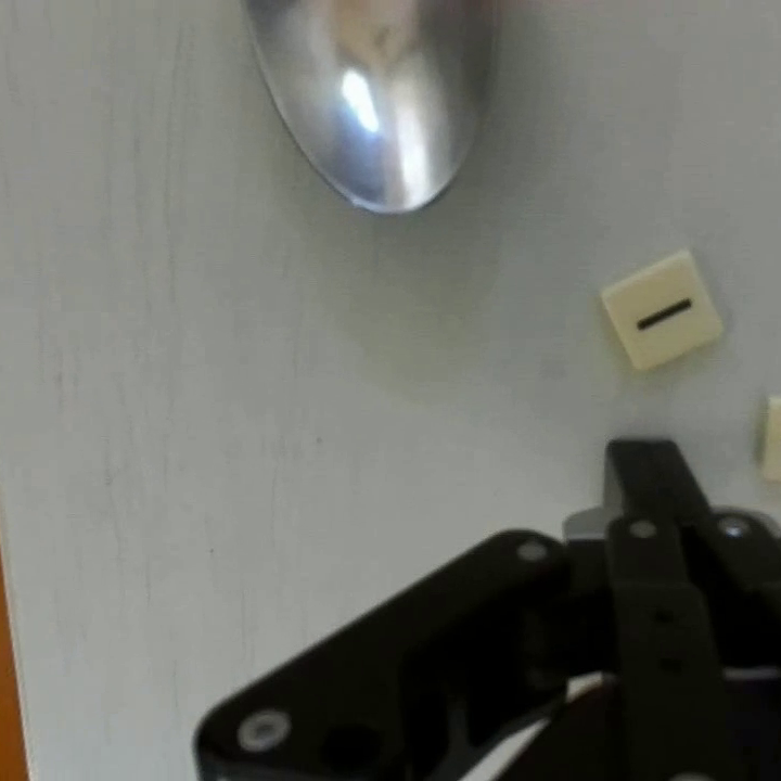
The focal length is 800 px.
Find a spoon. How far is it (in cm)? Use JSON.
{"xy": [382, 98], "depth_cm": 11.9}
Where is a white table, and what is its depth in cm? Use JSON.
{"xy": [217, 456], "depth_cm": 17.0}
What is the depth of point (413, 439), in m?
0.168
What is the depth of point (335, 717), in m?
0.087
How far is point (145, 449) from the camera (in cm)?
17.0
